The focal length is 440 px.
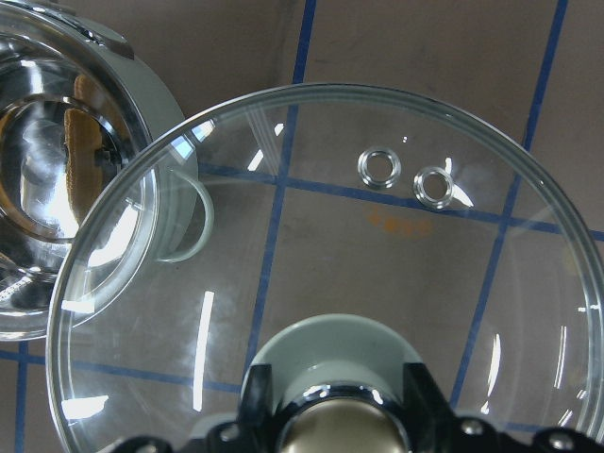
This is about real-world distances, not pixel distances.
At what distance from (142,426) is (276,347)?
0.12m

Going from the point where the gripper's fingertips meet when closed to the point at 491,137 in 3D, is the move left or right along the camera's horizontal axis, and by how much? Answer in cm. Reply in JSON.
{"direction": "right", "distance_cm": 6.8}

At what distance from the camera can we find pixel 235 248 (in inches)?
15.43

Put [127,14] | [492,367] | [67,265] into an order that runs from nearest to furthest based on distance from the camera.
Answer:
[67,265] → [127,14] → [492,367]

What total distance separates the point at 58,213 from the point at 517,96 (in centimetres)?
45.7

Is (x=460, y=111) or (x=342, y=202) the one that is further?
(x=342, y=202)

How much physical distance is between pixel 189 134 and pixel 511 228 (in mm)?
342

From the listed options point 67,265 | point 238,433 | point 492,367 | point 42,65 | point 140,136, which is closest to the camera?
point 238,433

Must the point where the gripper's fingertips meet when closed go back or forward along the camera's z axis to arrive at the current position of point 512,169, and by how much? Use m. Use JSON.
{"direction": "forward", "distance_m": 0.031}

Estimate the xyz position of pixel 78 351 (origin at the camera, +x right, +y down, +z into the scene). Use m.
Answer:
(-0.102, 0.057, 0.195)

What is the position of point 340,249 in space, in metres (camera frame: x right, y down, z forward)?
(0.032, 0.025, 0.426)

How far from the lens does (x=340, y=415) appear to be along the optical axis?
12.8 centimetres

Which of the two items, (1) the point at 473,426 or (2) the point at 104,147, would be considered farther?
(2) the point at 104,147

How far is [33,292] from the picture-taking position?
1.195 ft

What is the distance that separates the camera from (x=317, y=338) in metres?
0.15

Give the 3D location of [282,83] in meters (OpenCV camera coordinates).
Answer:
(-0.024, -0.135, 0.421)

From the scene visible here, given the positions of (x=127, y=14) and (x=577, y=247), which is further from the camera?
(x=127, y=14)

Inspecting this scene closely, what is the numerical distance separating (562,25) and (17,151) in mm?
525

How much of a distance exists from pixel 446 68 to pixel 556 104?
117 millimetres

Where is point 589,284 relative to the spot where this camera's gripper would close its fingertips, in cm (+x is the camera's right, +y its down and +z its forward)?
(11.2, -3.4, 2.9)

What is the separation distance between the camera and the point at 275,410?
0.455 ft

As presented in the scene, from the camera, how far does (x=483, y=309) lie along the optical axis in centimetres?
45.3

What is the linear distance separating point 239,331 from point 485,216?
263mm

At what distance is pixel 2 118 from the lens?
15.08 inches

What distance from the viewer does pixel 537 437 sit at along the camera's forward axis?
0.344ft

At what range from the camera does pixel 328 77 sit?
0.42 m

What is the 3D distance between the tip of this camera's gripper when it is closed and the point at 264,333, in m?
0.28
